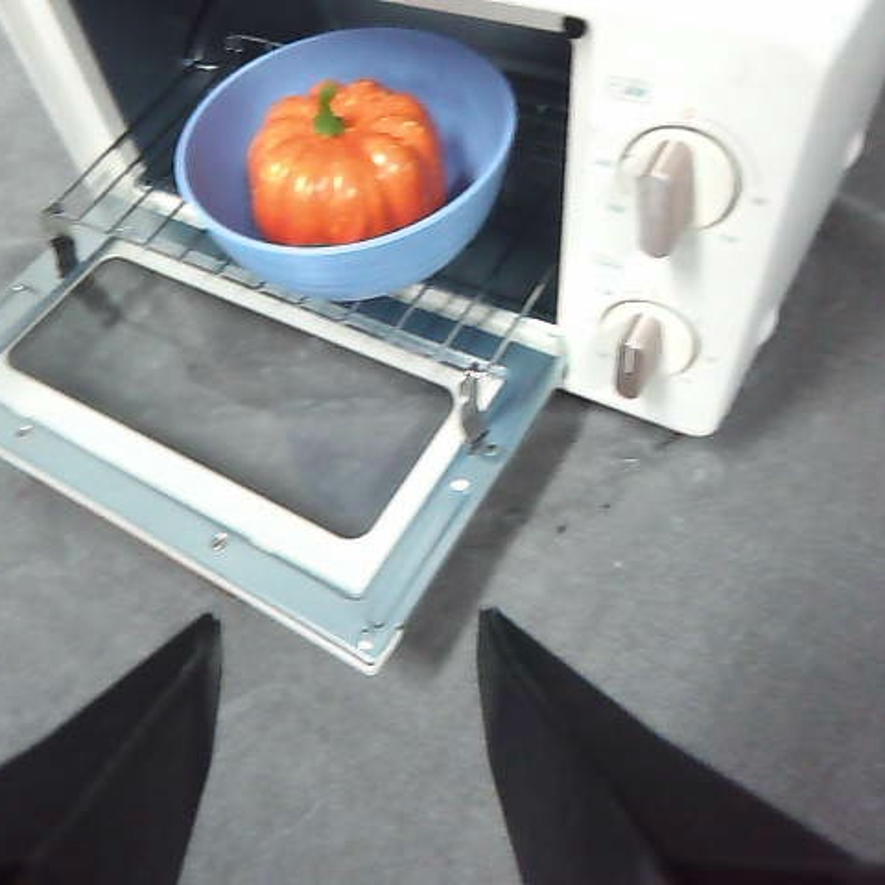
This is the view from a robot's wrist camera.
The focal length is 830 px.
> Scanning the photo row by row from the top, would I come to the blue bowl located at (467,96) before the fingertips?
Yes
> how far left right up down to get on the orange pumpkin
Left 0.1 cm / up 5.8 cm
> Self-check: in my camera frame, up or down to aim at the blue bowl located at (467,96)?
Up
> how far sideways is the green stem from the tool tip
Left 0.7 cm
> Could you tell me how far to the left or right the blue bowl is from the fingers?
Right 4.9 cm
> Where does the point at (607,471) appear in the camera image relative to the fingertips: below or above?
Above
